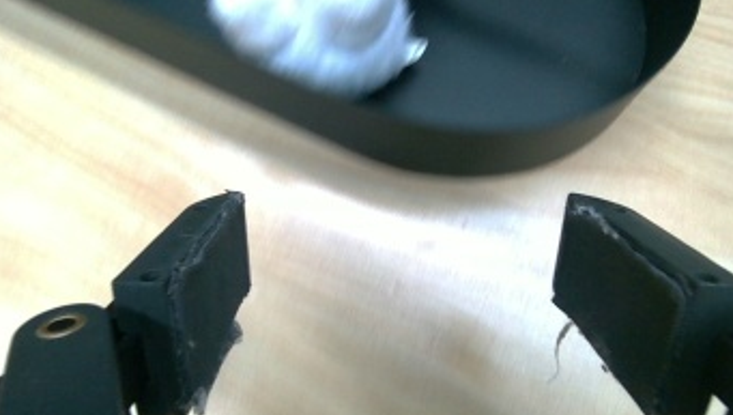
Q: What's the distance to the point at (555,50) from the camera position?
A: ~17.0 centimeters
Q: How far is the point at (102,89) from where the picture was taken?
A: ~15.9 centimeters
Q: Depth order question: does the point at (594,127) come after the point at (581,308) going away from the camera?
A: yes
